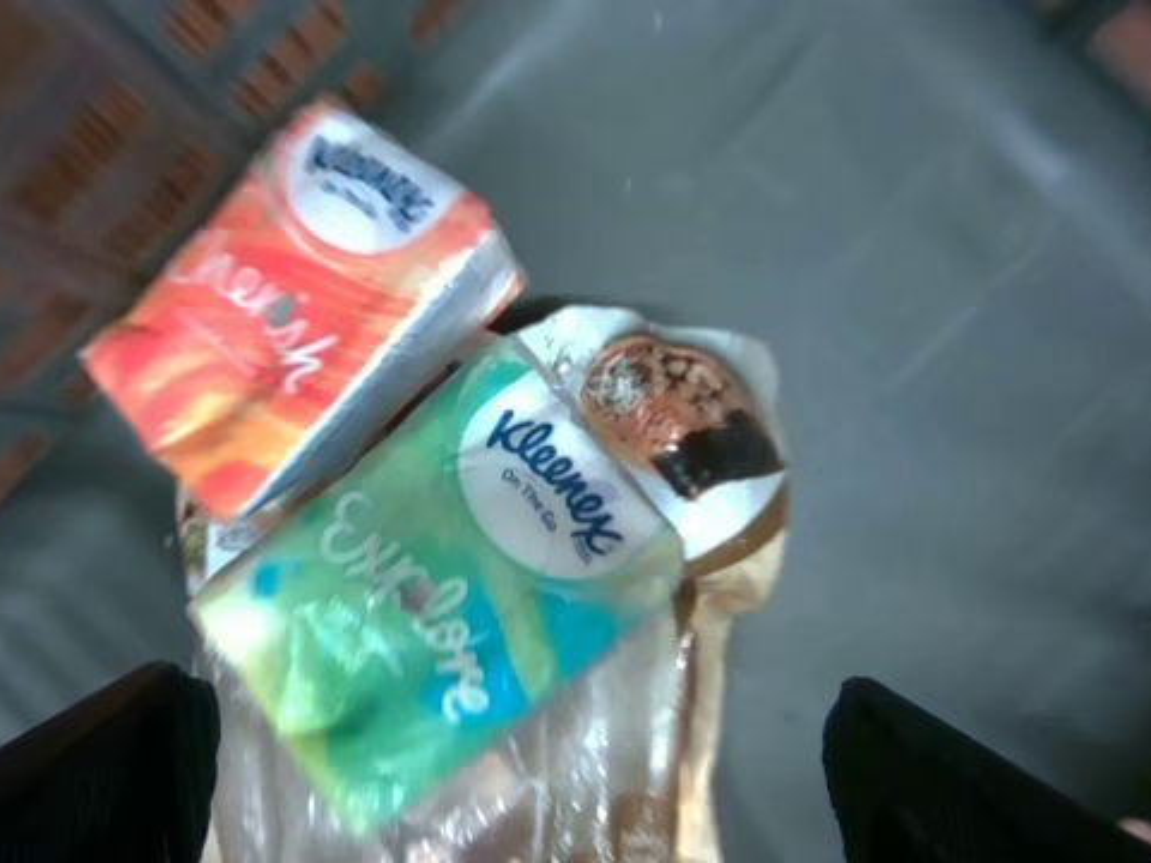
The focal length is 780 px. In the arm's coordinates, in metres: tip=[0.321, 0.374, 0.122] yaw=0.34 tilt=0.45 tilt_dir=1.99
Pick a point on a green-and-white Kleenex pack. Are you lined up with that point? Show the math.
Green-and-white Kleenex pack: at (454, 578)
Where the gripper would land: (521, 635)
Error right in the picture ≈ -0.012 m
Error up in the picture ≈ 0.009 m
Picture right, in the arm's axes = (cos(yaw), sin(yaw)) = (cos(0.34), sin(0.34)) = (0.943, 0.333)
Picture up, in the arm's axes = (-sin(yaw), cos(yaw)) = (-0.333, 0.943)
Move = error right × picture right + error up × picture up = -0.012 × (0.943, 0.333) + 0.009 × (-0.333, 0.943) = (-0.014, 0.004) m
New position = tip + move = (0.321, 0.374) + (-0.014, 0.004) = (0.307, 0.378) m
Length of the move = √((-0.014)² + 0.004²) = 0.015 m
Lined up (within 0.02 m)? 0.015 < 0.02, so yes
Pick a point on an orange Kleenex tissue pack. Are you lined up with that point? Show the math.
Orange Kleenex tissue pack: at (348, 267)
Where the gripper would land: (521, 635)
Error right in the picture ≈ -0.034 m
Error up in the picture ≈ 0.065 m
Picture right, in the arm's axes = (cos(yaw), sin(yaw)) = (cos(0.34), sin(0.34)) = (0.943, 0.333)
Picture up, in the arm's axes = (-sin(yaw), cos(yaw)) = (-0.333, 0.943)
Move = error right × picture right + error up × picture up = -0.034 × (0.943, 0.333) + 0.065 × (-0.333, 0.943) = (-0.054, 0.050) m
New position = tip + move = (0.321, 0.374) + (-0.054, 0.050) = (0.267, 0.424) m
Length of the move = √((-0.054)² + 0.050²) = 0.074 m
Lined up (within 0.02 m)? 0.074 ≥ 0.02, so no
